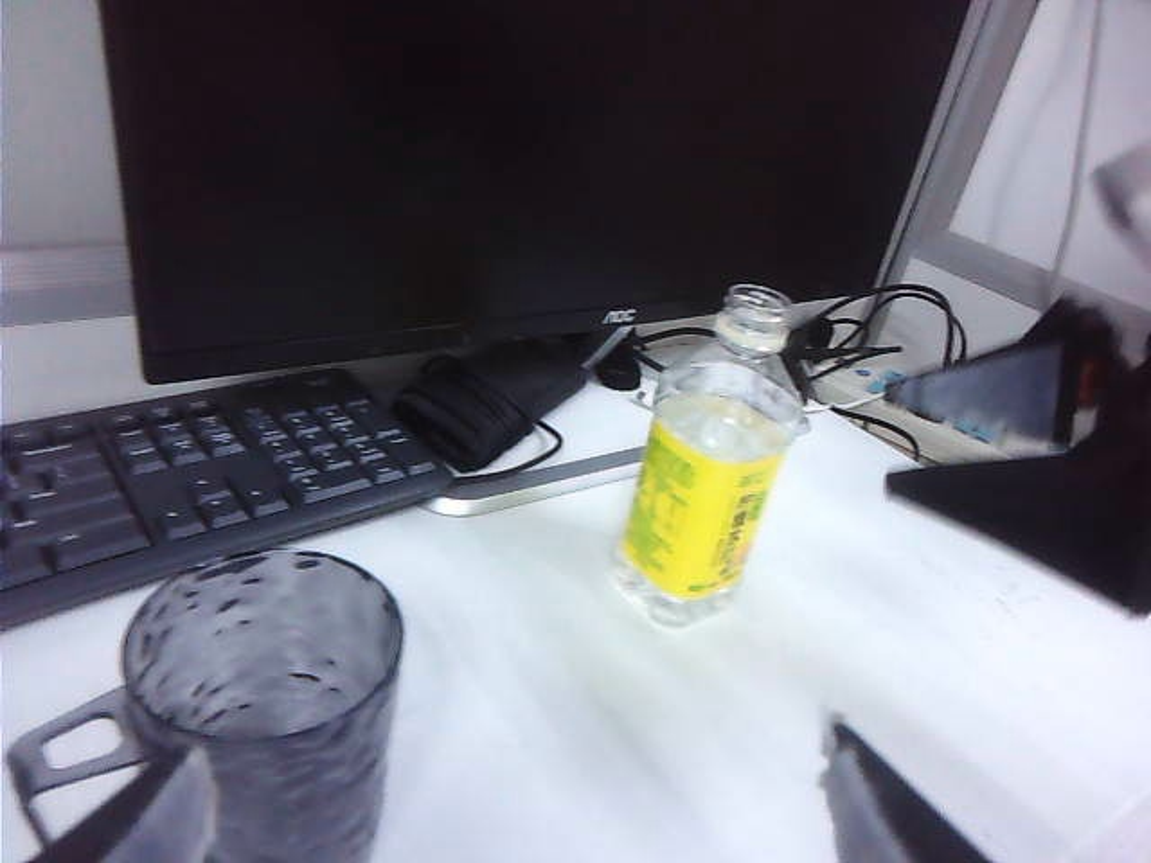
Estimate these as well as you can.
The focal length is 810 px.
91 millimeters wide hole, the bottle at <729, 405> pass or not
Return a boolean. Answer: true
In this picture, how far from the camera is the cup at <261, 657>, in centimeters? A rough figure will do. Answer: About 28 centimeters from the camera.
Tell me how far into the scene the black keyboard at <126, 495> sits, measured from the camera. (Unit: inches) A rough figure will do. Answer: The depth is 15 inches.
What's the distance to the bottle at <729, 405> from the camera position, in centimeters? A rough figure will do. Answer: About 35 centimeters.
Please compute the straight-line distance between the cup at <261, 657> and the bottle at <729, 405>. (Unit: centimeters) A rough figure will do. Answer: Roughly 21 centimeters.
